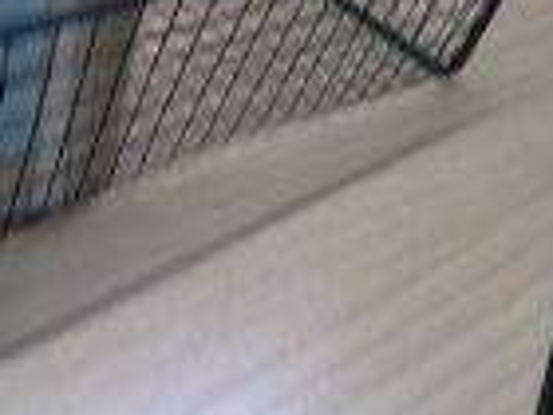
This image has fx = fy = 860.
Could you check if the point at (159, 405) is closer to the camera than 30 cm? Yes
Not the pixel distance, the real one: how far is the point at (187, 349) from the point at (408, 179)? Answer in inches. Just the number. 4.6
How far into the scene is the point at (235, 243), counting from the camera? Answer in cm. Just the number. 26.6
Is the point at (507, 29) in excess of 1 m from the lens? No
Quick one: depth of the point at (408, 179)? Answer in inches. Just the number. 12.3
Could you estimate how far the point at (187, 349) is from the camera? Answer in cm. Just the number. 23.0
